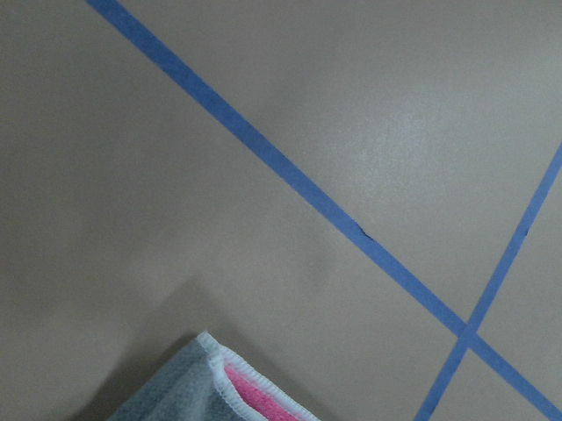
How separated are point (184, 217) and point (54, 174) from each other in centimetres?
5.8

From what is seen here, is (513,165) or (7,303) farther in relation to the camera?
(513,165)

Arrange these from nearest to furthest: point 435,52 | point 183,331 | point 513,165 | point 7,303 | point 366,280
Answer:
point 7,303, point 183,331, point 366,280, point 435,52, point 513,165

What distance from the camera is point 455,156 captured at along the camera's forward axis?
254 millimetres

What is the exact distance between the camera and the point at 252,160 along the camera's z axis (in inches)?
8.17

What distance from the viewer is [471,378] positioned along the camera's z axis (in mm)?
254

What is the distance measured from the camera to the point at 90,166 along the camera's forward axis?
7.13 inches

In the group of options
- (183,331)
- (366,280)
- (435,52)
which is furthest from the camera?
(435,52)

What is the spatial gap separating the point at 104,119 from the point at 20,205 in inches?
2.00

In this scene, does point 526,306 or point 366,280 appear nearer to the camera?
point 366,280

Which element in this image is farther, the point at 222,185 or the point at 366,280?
the point at 366,280

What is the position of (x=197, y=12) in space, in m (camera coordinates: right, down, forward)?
(-0.041, -0.098, 0.199)

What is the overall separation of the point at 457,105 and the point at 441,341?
0.15 m

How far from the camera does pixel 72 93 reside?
0.18m

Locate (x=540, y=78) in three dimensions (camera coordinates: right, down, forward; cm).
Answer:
(18.1, -9.4, 28.3)

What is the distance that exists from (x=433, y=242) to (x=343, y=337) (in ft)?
0.26

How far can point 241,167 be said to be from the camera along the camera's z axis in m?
0.21

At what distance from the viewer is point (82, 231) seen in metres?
0.18

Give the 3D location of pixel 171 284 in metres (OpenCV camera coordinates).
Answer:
(-0.051, 0.034, 0.192)

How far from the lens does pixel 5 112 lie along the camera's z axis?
170 millimetres

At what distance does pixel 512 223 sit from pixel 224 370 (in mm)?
208

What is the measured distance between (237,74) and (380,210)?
109mm

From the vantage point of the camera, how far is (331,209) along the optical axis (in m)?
0.22
